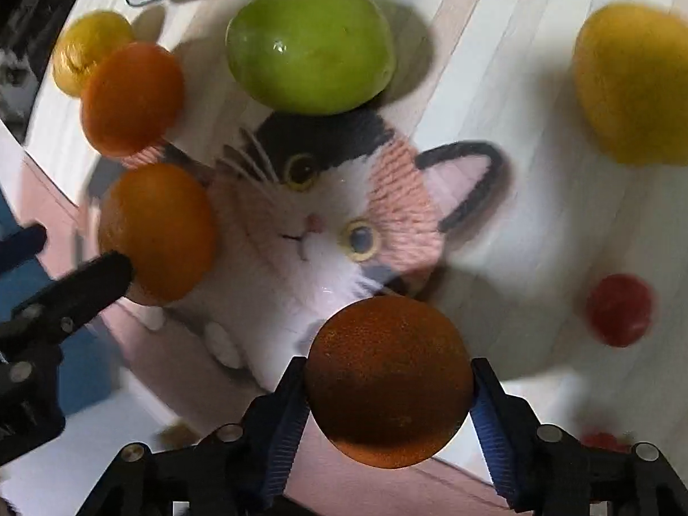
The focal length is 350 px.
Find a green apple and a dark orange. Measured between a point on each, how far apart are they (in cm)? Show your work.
Green apple: pixel (310, 46), depth ≈ 8.3 cm
Dark orange: pixel (389, 372), depth ≈ 9.0 cm
Gap in the image plane ≈ 9.4 cm
Depth gap = 9.0 - 8.3 = 0.7 cm
Straight-line distance = √(gap in the image plane² + depth gap²) = √(9.4² + 0.7²) = 9.4 cm
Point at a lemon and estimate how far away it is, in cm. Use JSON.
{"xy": [649, 79], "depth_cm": 5.9}
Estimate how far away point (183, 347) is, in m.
0.169
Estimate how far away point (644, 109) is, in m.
0.066
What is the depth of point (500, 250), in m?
0.123
